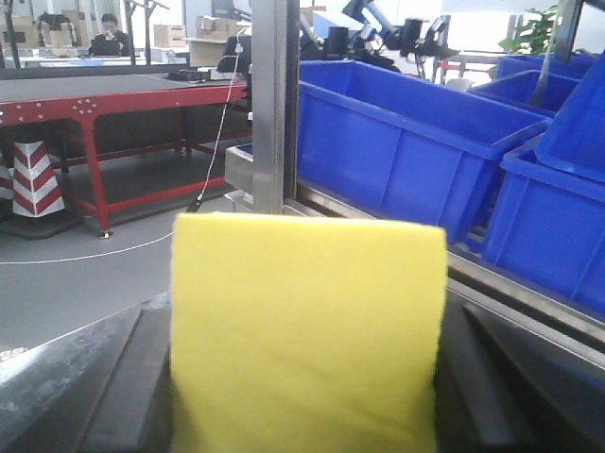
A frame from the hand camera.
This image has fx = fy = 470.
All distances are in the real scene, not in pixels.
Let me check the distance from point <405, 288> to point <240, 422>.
0.042 m
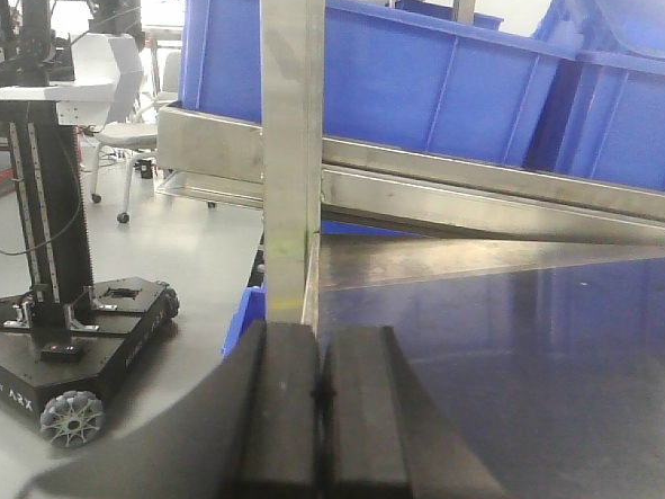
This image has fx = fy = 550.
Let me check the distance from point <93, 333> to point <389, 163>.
1.325 m
